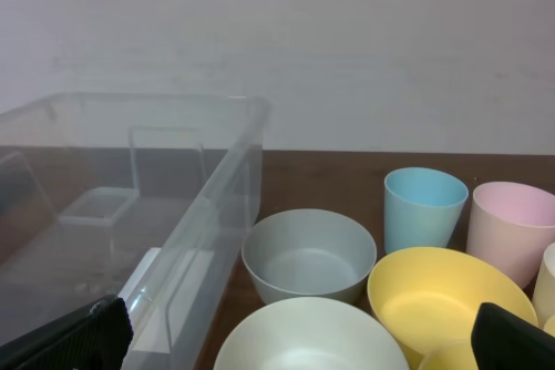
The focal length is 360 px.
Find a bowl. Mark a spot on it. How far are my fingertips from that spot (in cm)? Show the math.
Where the fingertips would meet: at (295, 329), depth: about 9.5 cm
Bowl: at (310, 349), depth: about 27.0 cm
Forward = object depth - fingertip depth = 27.0 - 9.5 = 17.5 cm
Right of the fingertips: about 1.1 cm
Down from the fingertips: about 8.0 cm
Straight-line distance = sqrt(forward^2 + right^2 + down^2) = sqrt(17.5^2 + 1.1^2 + 8.0^2) = 19.3 cm
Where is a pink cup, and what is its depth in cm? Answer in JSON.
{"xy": [500, 243], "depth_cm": 30.8}
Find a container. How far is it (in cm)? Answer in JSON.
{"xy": [125, 171], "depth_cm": 47.2}
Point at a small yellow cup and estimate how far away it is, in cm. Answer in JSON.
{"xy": [430, 283], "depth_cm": 33.1}
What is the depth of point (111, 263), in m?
0.371
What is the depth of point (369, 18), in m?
0.509
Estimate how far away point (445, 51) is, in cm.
52.8
